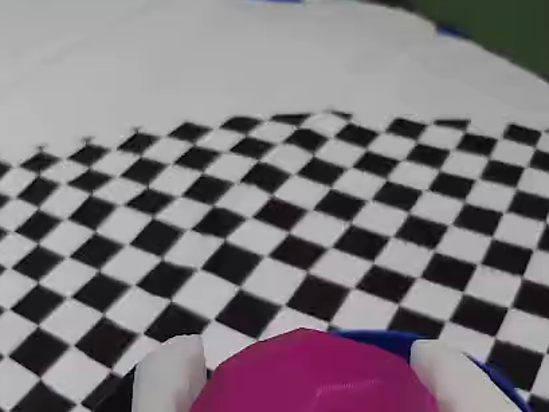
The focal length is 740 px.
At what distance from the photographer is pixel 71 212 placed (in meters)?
0.34

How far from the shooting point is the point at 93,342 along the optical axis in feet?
0.89

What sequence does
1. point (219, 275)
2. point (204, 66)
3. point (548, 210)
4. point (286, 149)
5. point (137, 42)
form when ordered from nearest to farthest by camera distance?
point (219, 275)
point (548, 210)
point (286, 149)
point (204, 66)
point (137, 42)

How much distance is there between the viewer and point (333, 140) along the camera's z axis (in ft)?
1.25

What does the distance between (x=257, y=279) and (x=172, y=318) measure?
39 millimetres

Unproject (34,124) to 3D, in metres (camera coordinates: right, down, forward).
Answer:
(-0.144, -0.049, 0.412)

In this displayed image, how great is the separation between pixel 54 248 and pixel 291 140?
136 millimetres

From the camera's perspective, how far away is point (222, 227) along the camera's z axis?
324mm

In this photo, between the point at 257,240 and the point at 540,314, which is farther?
the point at 257,240

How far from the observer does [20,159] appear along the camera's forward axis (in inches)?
15.01

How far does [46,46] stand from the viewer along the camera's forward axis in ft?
1.67

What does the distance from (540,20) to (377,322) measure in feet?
0.81

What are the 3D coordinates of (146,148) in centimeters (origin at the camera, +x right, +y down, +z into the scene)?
(-6.7, -3.1, 38.2)

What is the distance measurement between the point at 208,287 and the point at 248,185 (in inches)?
2.79

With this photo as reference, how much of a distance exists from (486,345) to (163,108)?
0.777ft

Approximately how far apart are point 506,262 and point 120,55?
0.30 m

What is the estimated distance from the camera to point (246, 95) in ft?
1.38

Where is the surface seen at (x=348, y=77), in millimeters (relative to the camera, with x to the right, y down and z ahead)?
(44, -78, 438)

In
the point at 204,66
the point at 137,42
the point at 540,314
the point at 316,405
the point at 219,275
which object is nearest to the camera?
the point at 316,405

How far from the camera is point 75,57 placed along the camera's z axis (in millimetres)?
488

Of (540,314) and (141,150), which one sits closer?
(540,314)

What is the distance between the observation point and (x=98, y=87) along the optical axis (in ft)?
1.46

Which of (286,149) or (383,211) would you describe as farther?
(286,149)
